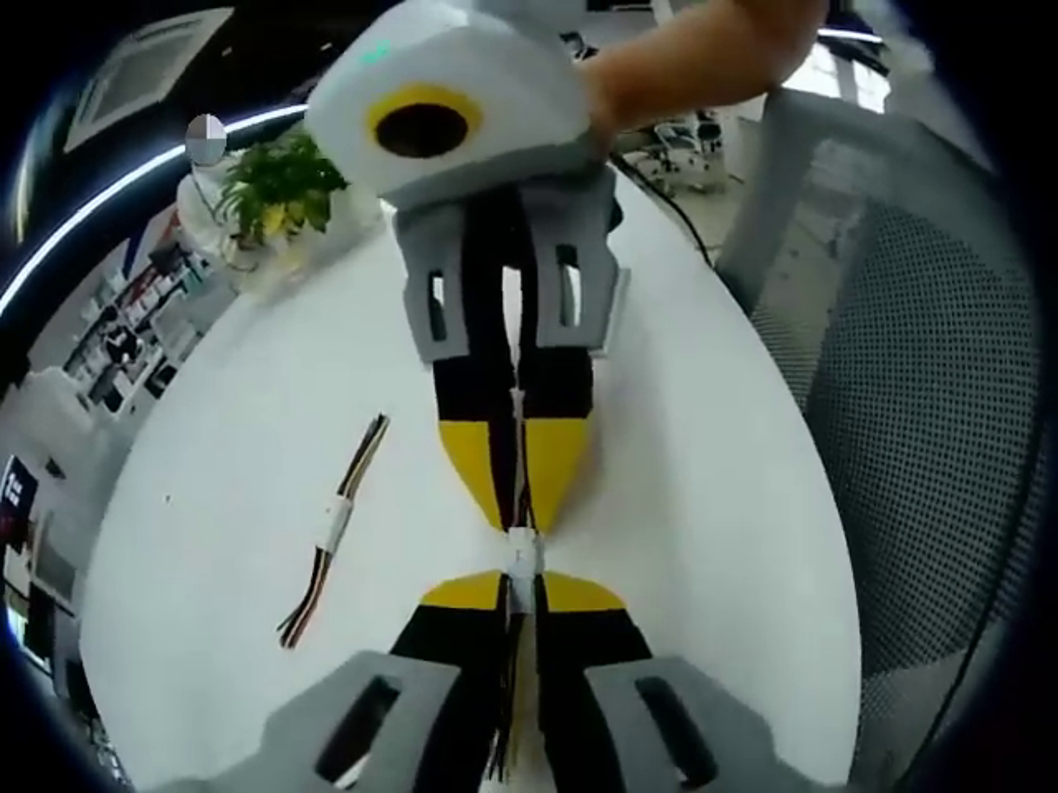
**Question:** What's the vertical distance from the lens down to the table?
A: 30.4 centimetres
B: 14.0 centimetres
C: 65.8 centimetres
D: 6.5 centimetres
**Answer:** B: 14.0 centimetres

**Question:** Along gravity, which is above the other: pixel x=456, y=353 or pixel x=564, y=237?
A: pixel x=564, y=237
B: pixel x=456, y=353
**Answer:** A: pixel x=564, y=237

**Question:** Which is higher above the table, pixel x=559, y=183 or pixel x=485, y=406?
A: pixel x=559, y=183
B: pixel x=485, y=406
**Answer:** A: pixel x=559, y=183

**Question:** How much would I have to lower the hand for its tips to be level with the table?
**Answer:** 1.7 centimetres

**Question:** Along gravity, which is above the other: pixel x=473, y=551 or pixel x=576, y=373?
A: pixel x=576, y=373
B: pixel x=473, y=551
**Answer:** A: pixel x=576, y=373

